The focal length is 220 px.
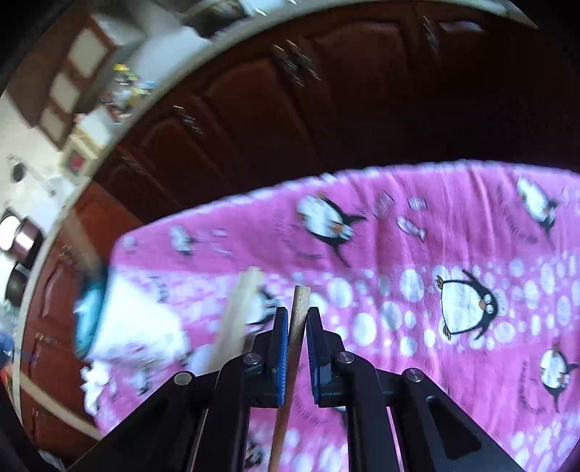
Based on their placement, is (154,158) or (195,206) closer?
(154,158)

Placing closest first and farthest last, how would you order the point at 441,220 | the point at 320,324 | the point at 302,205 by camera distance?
the point at 320,324 < the point at 441,220 < the point at 302,205

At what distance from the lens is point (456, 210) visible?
12.9cm

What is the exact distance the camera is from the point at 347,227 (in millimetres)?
171

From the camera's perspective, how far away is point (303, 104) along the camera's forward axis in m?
0.587

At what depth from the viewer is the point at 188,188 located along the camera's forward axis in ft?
3.065

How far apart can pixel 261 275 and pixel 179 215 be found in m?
0.156

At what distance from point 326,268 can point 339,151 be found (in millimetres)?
695

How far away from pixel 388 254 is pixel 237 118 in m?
0.720

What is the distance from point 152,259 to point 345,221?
0.303 metres

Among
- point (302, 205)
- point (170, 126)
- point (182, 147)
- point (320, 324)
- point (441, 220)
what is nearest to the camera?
point (320, 324)

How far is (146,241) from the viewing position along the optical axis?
314 mm

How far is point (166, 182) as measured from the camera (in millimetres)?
896

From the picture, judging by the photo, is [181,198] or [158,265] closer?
[158,265]

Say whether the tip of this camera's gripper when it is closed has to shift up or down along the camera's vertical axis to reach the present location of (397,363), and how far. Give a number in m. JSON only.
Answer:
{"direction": "down", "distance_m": 0.041}

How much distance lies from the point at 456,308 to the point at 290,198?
16.4cm

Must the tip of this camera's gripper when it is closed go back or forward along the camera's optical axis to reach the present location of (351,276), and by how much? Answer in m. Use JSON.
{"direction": "forward", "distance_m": 0.048}

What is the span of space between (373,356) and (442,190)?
0.440 ft

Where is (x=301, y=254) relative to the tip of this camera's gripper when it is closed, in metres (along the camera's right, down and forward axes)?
(0.006, -0.040, 0.065)

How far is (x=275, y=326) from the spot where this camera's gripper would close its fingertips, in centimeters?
2.9

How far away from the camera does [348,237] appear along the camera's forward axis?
0.172m

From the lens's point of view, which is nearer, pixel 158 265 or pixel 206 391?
pixel 206 391

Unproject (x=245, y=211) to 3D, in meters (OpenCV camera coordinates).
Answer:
(-0.046, -0.046, 0.214)

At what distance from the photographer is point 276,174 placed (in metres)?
0.862

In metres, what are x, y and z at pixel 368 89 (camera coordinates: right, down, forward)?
(0.232, -0.511, 0.510)

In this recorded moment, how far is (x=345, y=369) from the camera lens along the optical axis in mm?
75

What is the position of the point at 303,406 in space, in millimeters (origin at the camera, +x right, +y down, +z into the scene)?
(9, 119, 151)
